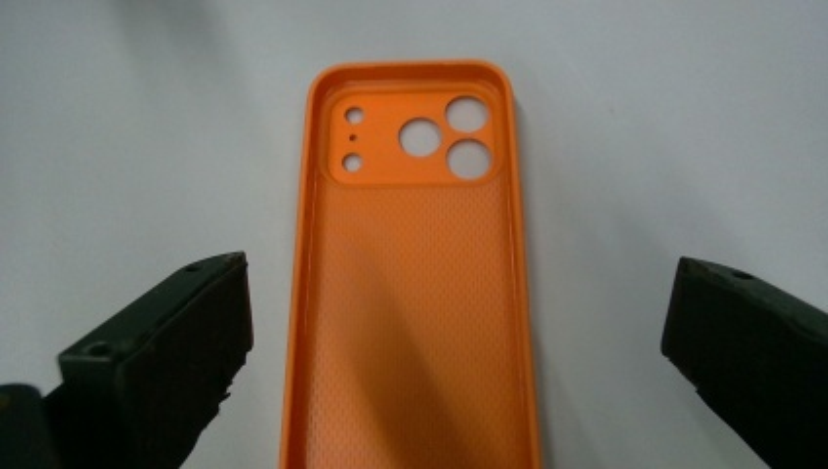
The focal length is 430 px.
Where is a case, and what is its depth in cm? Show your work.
Position in the image: (416, 294)
Endpoints: (293, 264), (524, 264)
Apparent span = 524 − 293 = 231 px
Real span ≈ 7.8 cm
Depth = focal length × real span / apparent span = 430 × 7.8 / 231 = 14.5 cm
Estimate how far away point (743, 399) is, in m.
0.072
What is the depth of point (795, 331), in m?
0.063
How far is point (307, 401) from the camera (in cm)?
13.6
